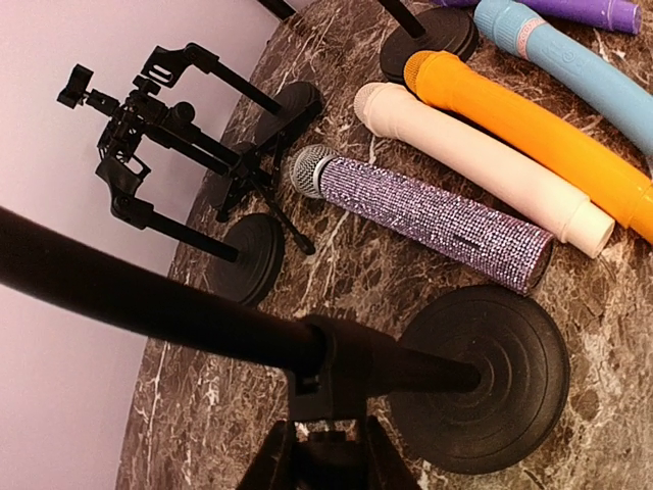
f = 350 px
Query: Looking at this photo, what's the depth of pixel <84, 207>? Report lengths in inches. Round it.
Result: Somewhere near 19 inches.
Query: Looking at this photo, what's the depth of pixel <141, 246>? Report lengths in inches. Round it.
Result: Somewhere near 21 inches.
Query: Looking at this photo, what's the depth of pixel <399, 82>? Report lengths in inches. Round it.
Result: Somewhere near 12 inches.
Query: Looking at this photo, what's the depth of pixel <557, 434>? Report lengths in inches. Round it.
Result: Somewhere near 5 inches.
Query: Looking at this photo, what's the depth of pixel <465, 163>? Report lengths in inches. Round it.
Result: Somewhere near 8 inches.
